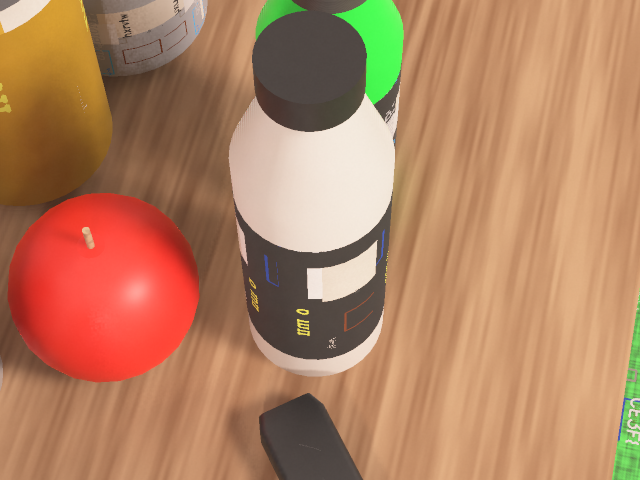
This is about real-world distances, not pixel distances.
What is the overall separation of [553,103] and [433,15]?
0.063 meters

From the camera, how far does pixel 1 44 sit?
16.77 inches

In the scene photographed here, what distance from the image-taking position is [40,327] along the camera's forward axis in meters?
0.441

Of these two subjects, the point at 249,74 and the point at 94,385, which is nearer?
the point at 94,385

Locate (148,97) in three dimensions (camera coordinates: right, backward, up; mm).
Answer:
(-68, -539, 56)

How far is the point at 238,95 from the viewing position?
0.539m

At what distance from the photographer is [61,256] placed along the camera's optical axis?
1.439 feet

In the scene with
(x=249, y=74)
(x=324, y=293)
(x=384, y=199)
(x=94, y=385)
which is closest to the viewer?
(x=384, y=199)

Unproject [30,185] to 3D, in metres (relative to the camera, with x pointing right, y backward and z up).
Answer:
(-0.105, -0.496, 0.020)

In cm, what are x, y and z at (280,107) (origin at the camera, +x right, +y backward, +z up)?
(-1.0, -35.3, 3.4)

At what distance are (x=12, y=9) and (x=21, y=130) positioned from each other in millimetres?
56

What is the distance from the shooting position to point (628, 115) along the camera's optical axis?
53.3cm

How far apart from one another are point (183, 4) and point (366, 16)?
12.8 cm

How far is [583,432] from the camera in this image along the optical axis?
18.51 inches

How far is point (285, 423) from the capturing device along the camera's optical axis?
0.457m

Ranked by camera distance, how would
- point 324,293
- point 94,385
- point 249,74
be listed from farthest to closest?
point 249,74 > point 94,385 > point 324,293

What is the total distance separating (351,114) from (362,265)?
70mm

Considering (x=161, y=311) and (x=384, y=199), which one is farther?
(x=161, y=311)

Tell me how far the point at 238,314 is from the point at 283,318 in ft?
0.171

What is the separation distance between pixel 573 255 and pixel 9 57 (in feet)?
0.703

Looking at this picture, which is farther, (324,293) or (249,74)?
(249,74)

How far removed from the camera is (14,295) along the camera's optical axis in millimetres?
448

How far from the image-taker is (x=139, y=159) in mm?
525
